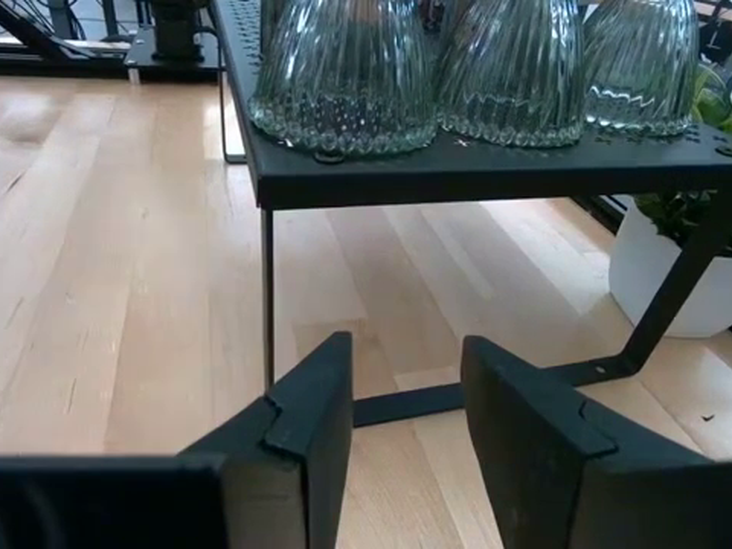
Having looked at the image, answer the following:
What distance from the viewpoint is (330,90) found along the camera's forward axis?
0.155m

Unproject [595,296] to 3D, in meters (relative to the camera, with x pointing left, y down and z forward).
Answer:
(-0.162, 0.016, 0.347)

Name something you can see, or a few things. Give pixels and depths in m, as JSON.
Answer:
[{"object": "white pot", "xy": [648, 266], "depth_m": 0.299}]

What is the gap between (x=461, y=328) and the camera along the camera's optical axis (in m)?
0.304

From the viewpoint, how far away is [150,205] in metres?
0.385

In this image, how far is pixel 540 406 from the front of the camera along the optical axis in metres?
0.072

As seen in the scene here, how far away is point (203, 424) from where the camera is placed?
0.758 feet

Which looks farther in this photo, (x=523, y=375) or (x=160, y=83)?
(x=160, y=83)

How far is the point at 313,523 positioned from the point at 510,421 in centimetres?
3.5

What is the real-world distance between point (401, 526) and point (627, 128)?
0.188 metres

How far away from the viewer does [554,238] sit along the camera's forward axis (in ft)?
1.334

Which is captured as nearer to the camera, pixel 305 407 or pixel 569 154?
pixel 305 407

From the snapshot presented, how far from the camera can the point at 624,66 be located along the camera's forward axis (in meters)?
0.197

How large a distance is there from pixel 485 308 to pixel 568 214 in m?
0.175

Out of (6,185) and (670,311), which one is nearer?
(670,311)

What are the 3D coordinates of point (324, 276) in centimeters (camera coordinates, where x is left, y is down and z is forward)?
(2.8, 0.2, 33.3)

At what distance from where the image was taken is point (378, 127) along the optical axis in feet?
0.526

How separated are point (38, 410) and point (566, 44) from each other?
0.272 m
